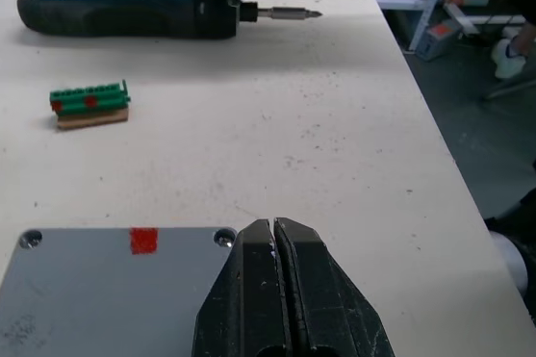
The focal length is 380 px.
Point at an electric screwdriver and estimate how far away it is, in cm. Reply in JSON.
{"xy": [193, 11], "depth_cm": 28.3}
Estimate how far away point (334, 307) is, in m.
0.063
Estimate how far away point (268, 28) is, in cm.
32.2
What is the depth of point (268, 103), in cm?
26.2
